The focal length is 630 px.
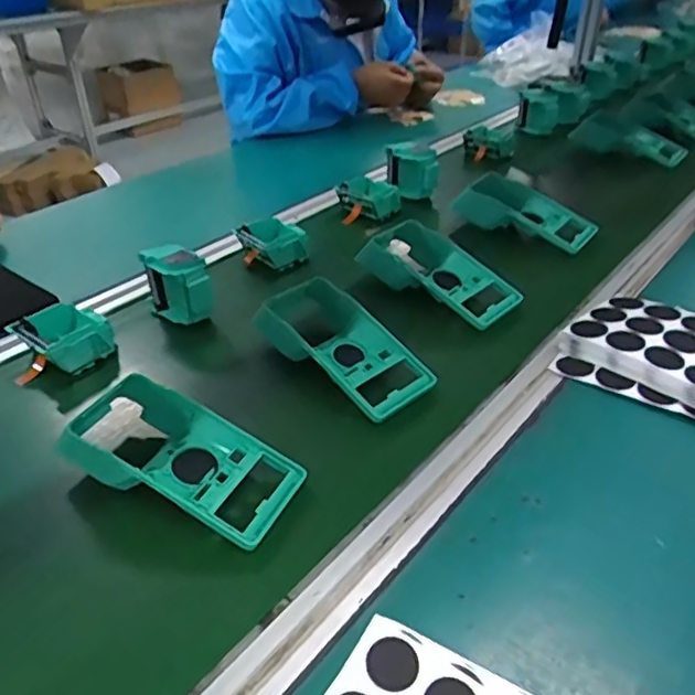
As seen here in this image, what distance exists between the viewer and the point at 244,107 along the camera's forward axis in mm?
1219

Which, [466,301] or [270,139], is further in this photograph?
[270,139]

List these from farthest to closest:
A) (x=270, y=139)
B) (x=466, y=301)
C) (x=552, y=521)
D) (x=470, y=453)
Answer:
(x=270, y=139) → (x=466, y=301) → (x=470, y=453) → (x=552, y=521)

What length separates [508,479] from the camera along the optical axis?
0.489 m

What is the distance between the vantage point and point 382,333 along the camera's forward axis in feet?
2.011

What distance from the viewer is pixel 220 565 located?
434mm

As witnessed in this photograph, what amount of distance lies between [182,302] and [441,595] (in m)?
0.404

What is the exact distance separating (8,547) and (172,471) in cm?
12.2

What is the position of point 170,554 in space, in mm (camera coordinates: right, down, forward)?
(-123, 144, 440)

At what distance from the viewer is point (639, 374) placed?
1.890 ft

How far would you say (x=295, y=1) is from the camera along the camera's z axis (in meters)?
1.213

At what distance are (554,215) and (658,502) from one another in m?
0.493

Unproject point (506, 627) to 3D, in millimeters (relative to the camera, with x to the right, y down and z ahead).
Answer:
(98, 173, 391)

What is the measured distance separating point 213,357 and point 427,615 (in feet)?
1.238

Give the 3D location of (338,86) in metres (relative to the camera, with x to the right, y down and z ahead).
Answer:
(-0.018, -0.506, 1.228)

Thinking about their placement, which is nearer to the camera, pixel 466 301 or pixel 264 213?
pixel 466 301

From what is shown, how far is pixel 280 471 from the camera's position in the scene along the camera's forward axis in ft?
1.636

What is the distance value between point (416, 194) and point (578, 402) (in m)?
0.501

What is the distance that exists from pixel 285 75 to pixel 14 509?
1.010m

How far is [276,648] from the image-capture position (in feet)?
1.243

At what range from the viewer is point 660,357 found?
58.6cm

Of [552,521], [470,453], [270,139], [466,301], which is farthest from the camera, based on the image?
[270,139]

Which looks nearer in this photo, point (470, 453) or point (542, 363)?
point (470, 453)
